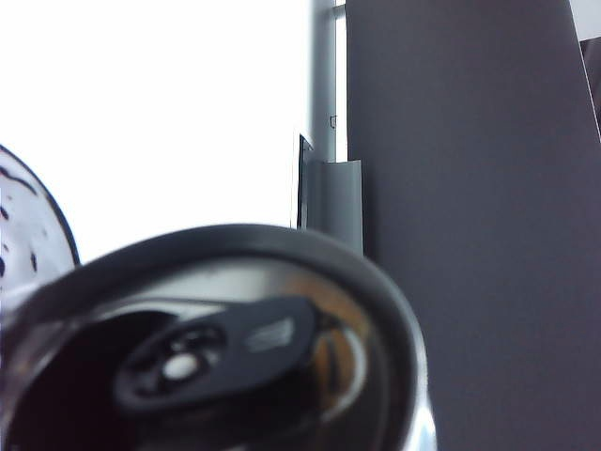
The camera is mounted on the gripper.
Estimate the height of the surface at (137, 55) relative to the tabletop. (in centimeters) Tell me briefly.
Its height is 0.0 cm.

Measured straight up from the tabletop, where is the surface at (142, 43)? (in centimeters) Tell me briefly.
Its height is 0.0 cm.

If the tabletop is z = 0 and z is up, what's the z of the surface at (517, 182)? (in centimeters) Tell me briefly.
Its height is 24.3 cm.

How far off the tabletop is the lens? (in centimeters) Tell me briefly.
It's 19.4 cm up.

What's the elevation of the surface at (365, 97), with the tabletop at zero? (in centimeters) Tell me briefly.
Its height is 5.8 cm.

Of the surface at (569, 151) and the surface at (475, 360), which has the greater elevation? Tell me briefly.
It's the surface at (569, 151).

